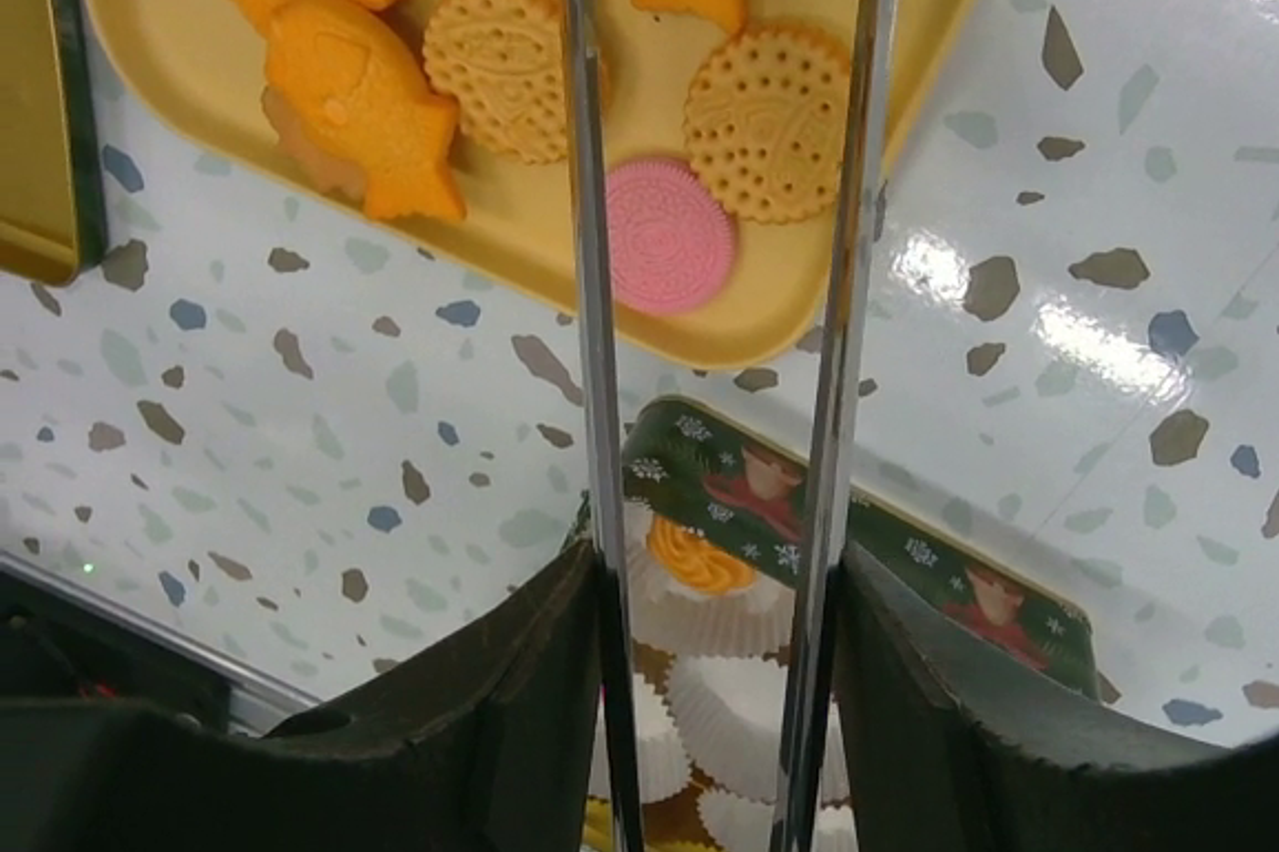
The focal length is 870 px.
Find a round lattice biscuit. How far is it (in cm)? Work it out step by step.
Location: (764, 109)
Edges: (753, 219), (775, 25)
Apparent size = √((775 − 753)² + (219 − 25)²) = 195 px
Physical size ≈ 4.6 cm
Distance = focal length × physical size / apparent size = 870 × 4.6 / 195 = 20.5 cm
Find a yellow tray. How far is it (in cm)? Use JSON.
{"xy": [180, 43], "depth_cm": 25.0}
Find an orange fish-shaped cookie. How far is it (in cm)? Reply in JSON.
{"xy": [346, 74], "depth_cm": 21.3}
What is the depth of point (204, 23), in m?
0.245
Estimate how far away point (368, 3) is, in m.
0.216
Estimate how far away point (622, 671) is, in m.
0.135
